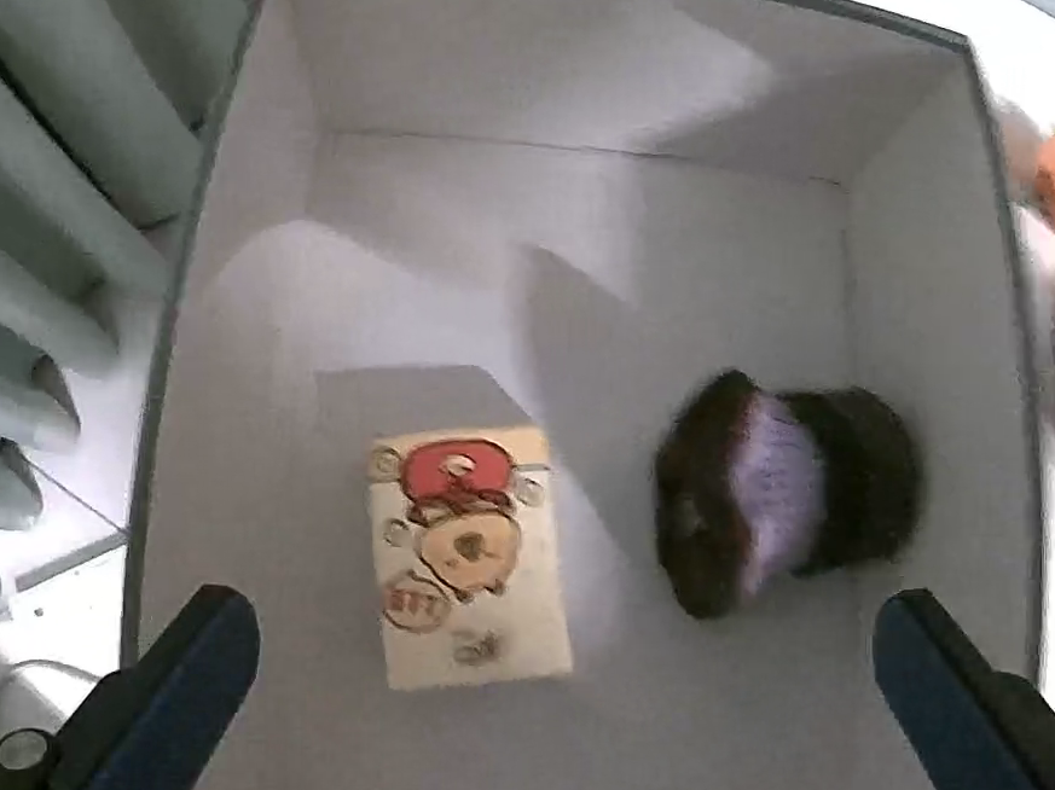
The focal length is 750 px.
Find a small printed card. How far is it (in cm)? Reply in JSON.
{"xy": [458, 504], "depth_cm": 20.4}
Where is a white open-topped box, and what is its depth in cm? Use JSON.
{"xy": [552, 187], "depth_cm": 25.3}
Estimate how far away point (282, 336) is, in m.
0.225
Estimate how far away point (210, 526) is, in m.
0.164
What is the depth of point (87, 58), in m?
0.509
